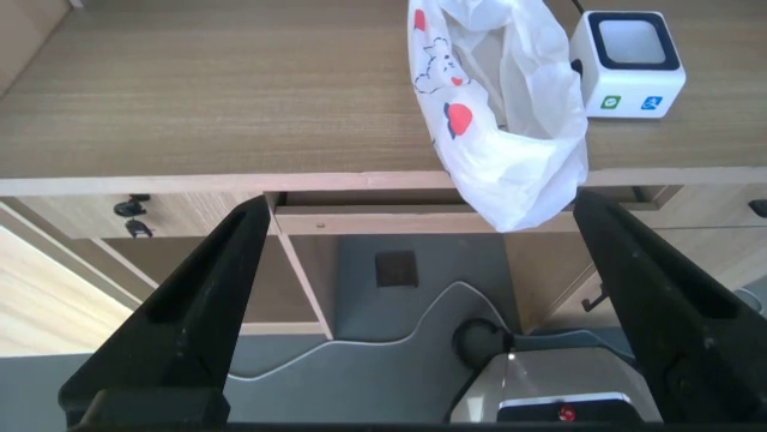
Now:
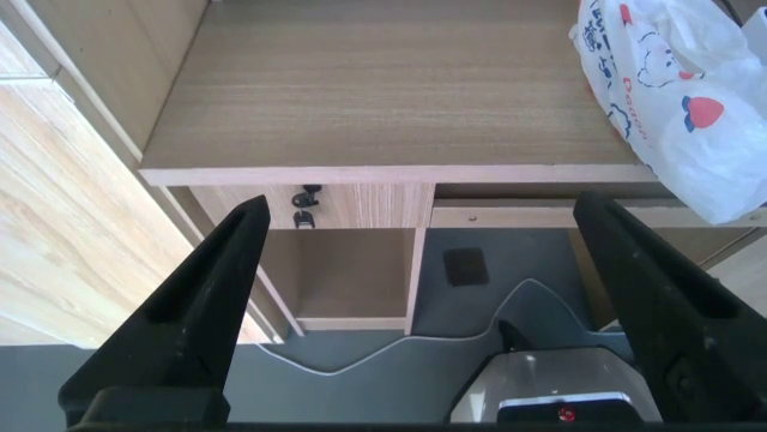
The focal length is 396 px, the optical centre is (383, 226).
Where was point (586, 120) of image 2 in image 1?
[411, 126]
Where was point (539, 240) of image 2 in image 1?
[473, 243]
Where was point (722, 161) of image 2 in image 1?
[482, 168]
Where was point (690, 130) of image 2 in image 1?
[453, 137]
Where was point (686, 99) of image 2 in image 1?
[446, 105]
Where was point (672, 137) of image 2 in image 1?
[445, 144]
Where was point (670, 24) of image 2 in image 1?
[512, 27]
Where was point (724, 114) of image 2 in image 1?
[473, 121]
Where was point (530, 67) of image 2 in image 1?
[371, 72]
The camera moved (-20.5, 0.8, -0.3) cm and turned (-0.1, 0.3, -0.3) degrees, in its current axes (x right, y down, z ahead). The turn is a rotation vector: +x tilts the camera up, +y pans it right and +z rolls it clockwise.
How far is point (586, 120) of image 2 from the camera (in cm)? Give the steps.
Match in image 1: (411, 126)
Lens distortion: small
Without the rotation = (411, 126) rotated by (0.1, -0.3, 0.3) degrees = (409, 125)
Parallax in x = 409 - 586 = -177 px
Pixels from centre = 409 - 383 = 26 px
Depth = (focal length * move right - pixels from centre * move ahead) / parallax = (396 * (-20.5) - 26 * (-0.3)) / (-177) = (-8118 - (-7.8)) / (-177) = -8110.2 / (-177) = 45.8 cm
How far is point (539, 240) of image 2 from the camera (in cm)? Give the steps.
Match in image 1: (473, 243)
Lens distortion: small
Without the rotation = (473, 243) rotated by (0.1, -0.3, 0.3) degrees = (471, 243)
Parallax in x = 471 - 539 = -68 px
Pixels from centre = 471 - 383 = 88 px
Depth = (focal length * move right - pixels from centre * move ahead) / parallax = (396 * (-20.5) - 88 * (-0.3)) / (-68) = (-8118 - (-26.4)) / (-68) = -8091.6 / (-68) = 119.0 cm
